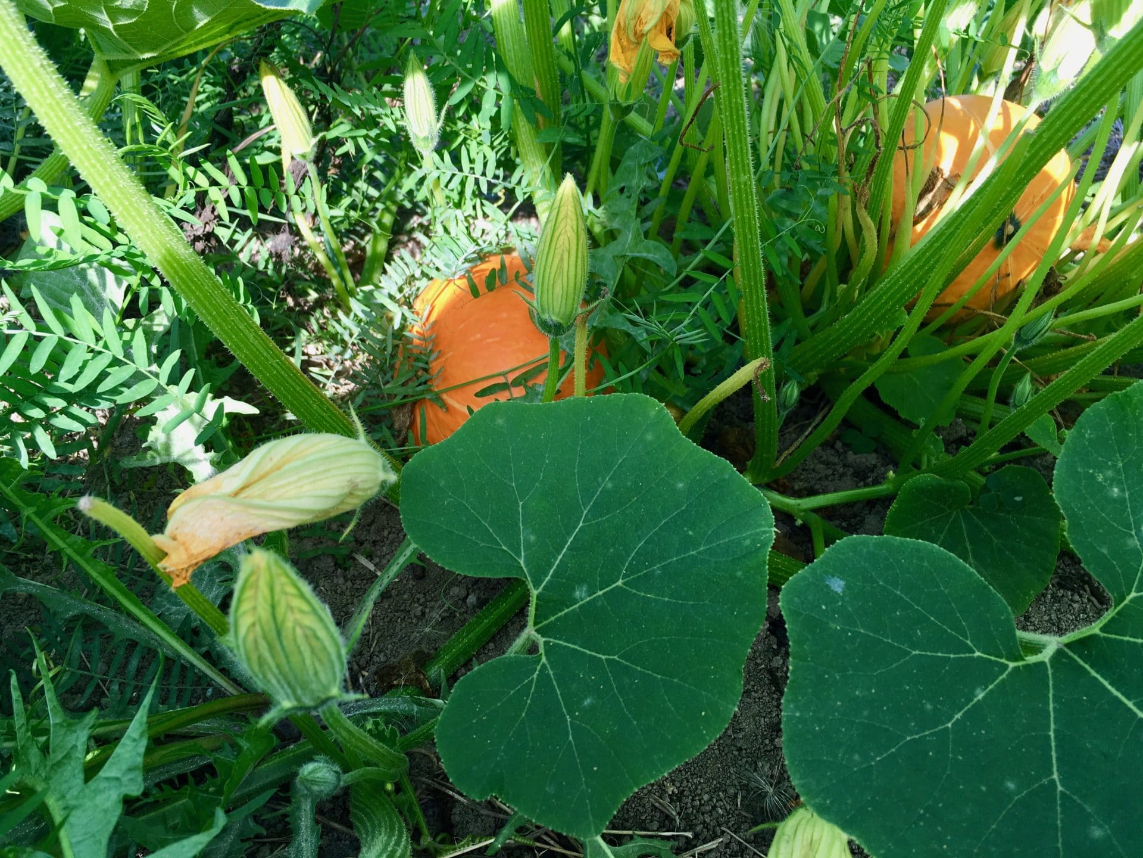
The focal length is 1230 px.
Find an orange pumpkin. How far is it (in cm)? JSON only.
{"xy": [946, 173], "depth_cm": 94.1}
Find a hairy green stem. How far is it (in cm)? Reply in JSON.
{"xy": [153, 558], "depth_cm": 58.3}
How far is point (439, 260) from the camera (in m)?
0.913
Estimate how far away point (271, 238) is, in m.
1.007
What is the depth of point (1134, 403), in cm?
68.3
